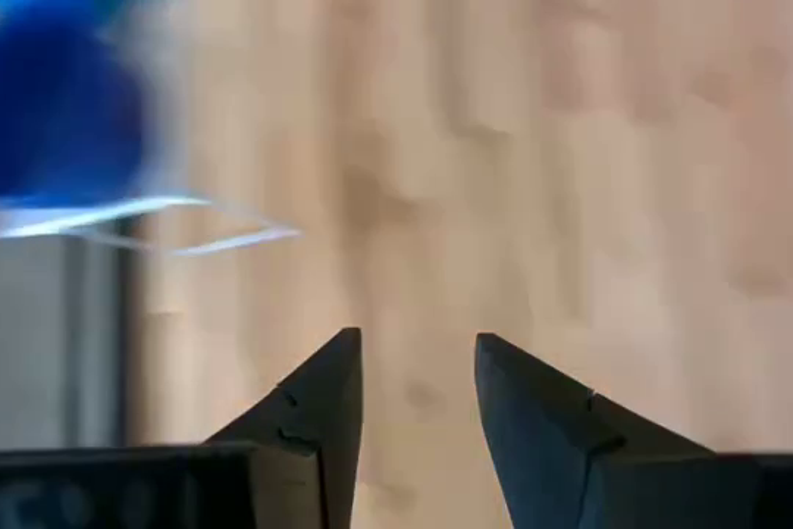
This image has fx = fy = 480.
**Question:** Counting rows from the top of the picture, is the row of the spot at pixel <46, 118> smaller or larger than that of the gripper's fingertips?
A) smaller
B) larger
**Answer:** A

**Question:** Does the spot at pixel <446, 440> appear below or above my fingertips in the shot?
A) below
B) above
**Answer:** A

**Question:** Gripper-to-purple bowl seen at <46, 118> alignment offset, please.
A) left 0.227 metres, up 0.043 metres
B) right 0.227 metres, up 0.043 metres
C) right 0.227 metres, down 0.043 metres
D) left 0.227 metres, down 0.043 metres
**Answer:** A

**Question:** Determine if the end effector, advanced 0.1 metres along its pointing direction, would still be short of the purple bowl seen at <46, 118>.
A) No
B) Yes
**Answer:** B

